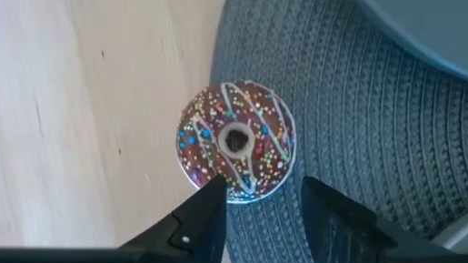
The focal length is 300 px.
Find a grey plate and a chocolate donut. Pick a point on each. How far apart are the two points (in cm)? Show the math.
Grey plate: pixel (459, 25), depth ≈ 11.5 cm
Chocolate donut: pixel (236, 135), depth ≈ 11.1 cm
Gap across the image ≈ 9.7 cm
Depth gap = 11.5 - 11.1 = 0.4 cm
Distance = √(gap across the image² + depth gap²) = √(9.7² + 0.4²) = 9.7 cm
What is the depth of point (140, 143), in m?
0.13
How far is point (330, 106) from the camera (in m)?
0.12
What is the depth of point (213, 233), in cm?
8.1
